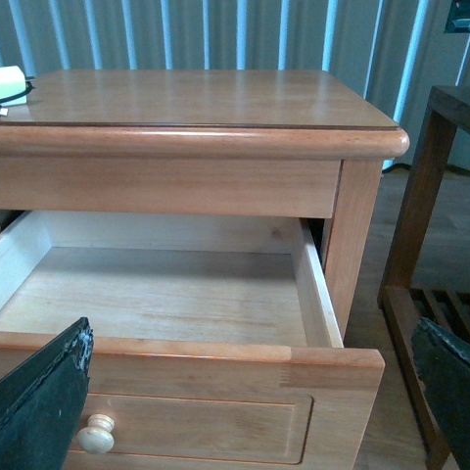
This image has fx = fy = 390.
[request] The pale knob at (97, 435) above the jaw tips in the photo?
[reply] No
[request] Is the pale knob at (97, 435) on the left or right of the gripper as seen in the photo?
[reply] Left
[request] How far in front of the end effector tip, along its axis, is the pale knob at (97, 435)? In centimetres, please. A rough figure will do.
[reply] ~8 centimetres
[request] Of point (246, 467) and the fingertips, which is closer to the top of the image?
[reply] The fingertips
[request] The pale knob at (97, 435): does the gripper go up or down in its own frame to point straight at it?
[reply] Down
